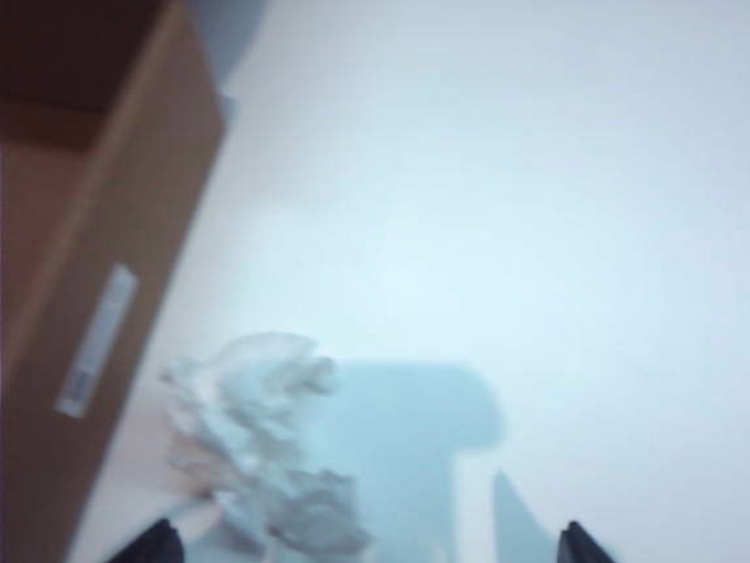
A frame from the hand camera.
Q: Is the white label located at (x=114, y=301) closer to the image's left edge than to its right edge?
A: Yes.
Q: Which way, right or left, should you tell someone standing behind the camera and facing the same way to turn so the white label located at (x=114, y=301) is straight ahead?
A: Left.
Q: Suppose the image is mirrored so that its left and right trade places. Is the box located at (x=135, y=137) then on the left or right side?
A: Right.
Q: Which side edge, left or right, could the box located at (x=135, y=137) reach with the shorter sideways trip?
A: Left.
